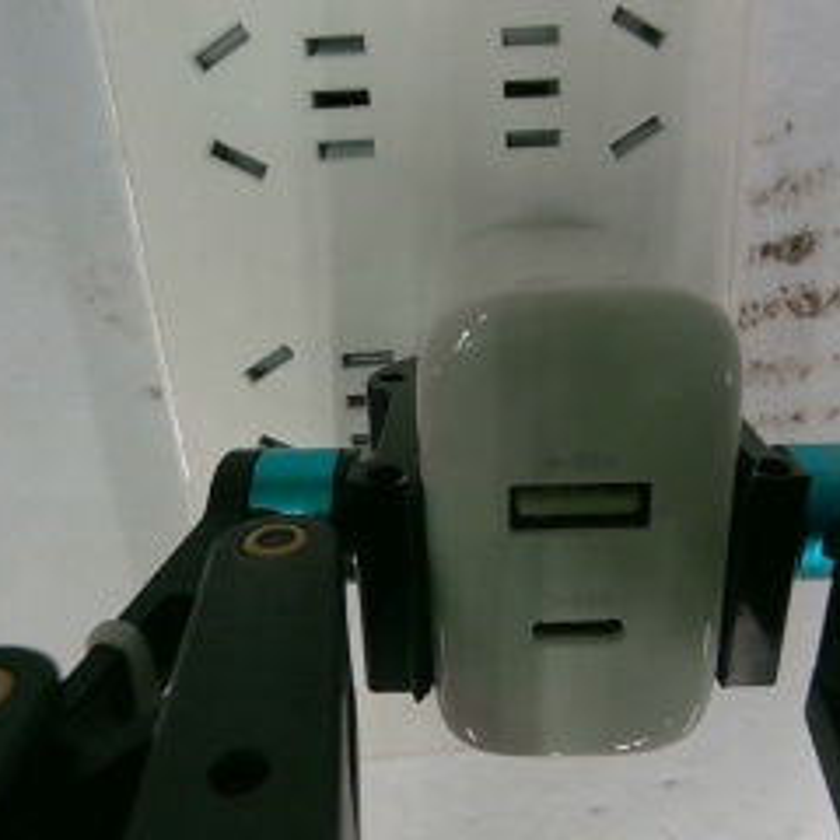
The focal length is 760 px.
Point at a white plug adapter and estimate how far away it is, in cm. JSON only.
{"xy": [579, 390], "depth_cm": 7.3}
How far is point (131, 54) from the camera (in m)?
0.096
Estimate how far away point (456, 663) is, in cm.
8.4
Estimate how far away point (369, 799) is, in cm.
18.0
